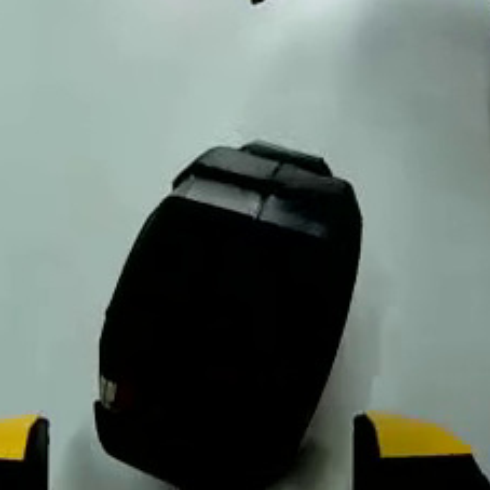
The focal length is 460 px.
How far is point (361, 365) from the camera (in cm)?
15.7
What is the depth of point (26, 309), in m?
0.171
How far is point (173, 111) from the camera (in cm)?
23.9
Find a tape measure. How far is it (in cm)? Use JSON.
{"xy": [229, 316], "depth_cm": 7.8}
